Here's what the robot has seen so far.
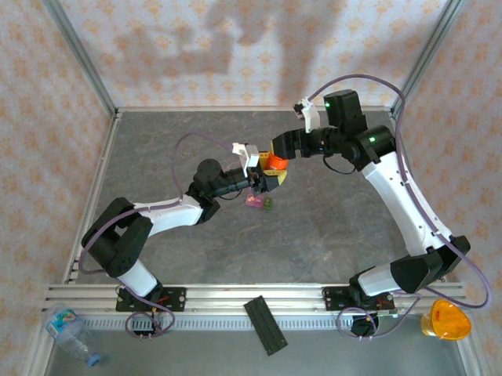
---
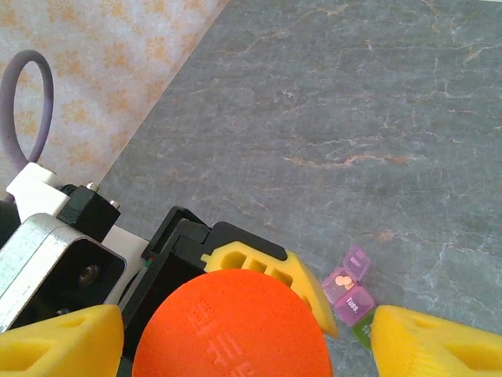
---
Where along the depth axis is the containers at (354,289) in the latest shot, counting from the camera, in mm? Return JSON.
{"value_mm": 377}
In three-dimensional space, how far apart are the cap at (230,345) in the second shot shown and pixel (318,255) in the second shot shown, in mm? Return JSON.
{"value_mm": 365}
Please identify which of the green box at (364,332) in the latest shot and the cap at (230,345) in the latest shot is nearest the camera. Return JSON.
{"value": "cap"}
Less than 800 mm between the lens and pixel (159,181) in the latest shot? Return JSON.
{"value": true}
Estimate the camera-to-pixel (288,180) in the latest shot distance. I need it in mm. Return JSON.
{"value_mm": 497}
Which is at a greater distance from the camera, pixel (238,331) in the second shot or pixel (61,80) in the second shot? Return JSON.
{"value": "pixel (61,80) in the second shot"}
